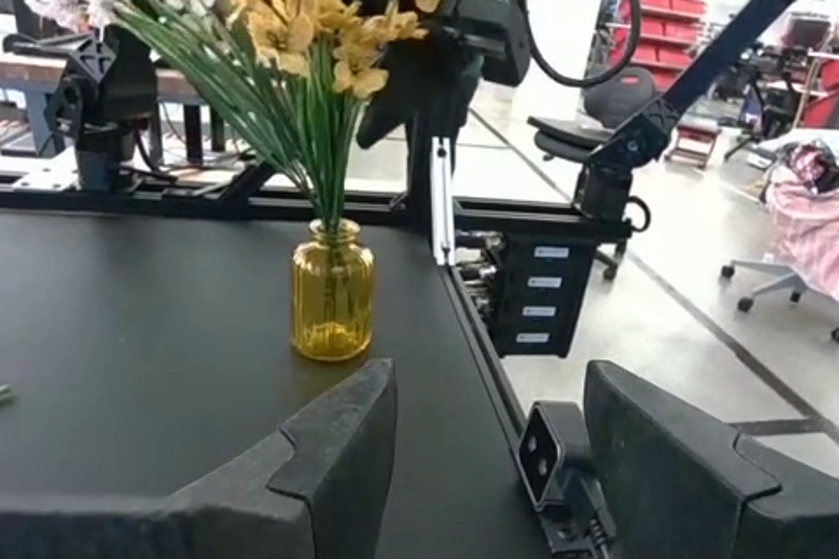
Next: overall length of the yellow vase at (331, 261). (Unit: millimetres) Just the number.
93
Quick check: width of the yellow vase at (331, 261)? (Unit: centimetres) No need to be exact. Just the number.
6
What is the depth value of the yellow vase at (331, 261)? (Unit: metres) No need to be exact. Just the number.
0.40
